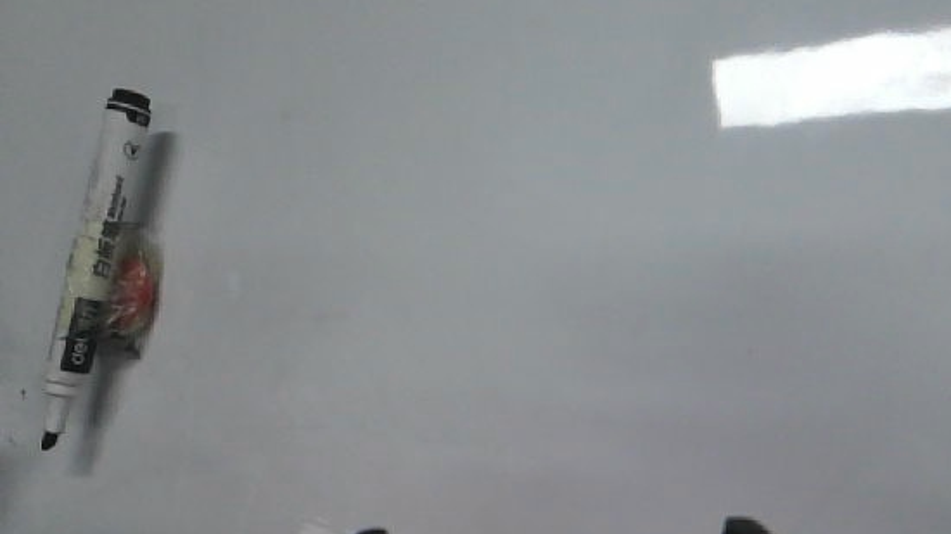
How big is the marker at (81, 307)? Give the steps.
Actual size ~ 14.7 cm
Opposite edges: (48, 447), (133, 93)
Apparent size = sqrt((133 - 48)**2 + (447 - 93)**2) = 364 px
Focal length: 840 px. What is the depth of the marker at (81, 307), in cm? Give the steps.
Distance = focal length * actual size / apparent size = 840 * 14.7 / 364 = 33.9 cm
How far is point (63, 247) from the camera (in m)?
0.372
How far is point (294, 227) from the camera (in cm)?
32.7
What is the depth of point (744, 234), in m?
0.268
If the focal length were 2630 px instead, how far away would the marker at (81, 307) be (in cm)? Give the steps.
Distance = focal length * actual size / apparent size = 2630 * 14.7 / 364 = 106.2 cm
